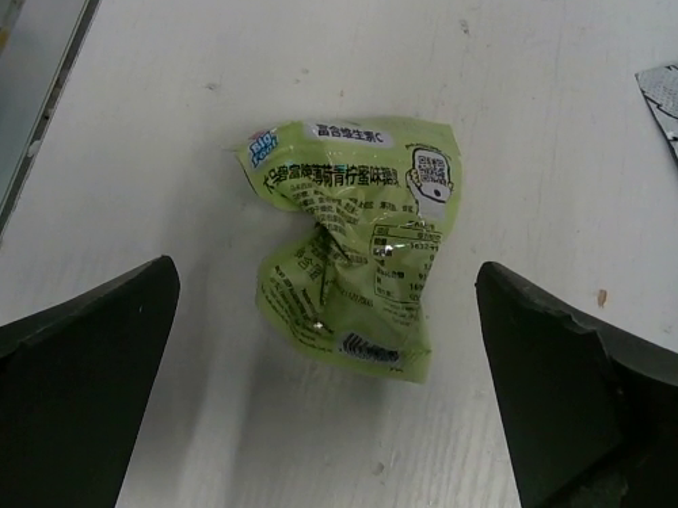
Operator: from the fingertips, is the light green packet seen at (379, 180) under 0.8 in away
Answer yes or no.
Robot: No.
